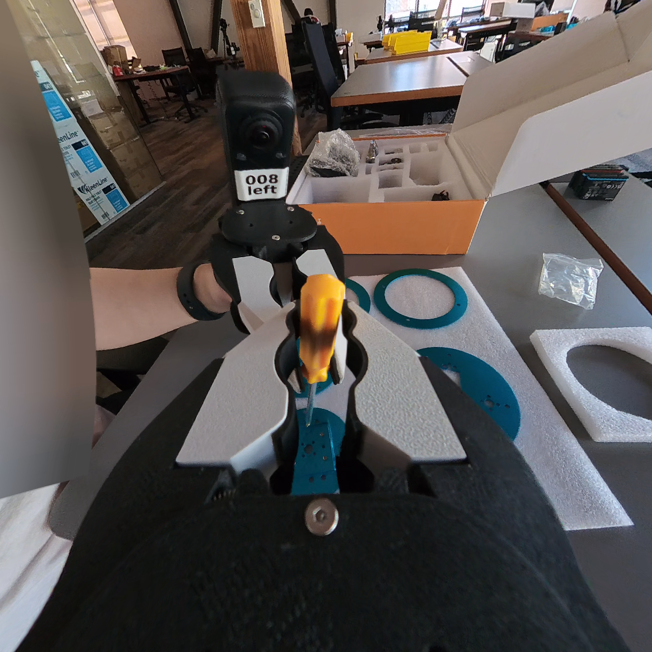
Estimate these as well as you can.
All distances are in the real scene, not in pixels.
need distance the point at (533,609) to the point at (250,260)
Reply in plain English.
The 3D distance between the point at (533,609) and the point at (250,260) comes to 19.1 centimeters.
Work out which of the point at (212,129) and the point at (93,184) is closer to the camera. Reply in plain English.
From the camera's viewpoint, the closer of the point at (212,129) and the point at (93,184) is the point at (93,184).
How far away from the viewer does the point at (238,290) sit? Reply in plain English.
The point at (238,290) has a depth from the camera of 17.2 centimeters.
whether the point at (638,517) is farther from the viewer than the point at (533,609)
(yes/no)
Yes.
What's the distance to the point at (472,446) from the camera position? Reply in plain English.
The point at (472,446) sits 6.6 centimeters from the camera.
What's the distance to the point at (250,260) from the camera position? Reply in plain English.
The camera sees the point at (250,260) at a depth of 18.9 centimeters.
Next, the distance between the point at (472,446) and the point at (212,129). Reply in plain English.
The distance from the point at (472,446) to the point at (212,129) is 600.7 centimeters.
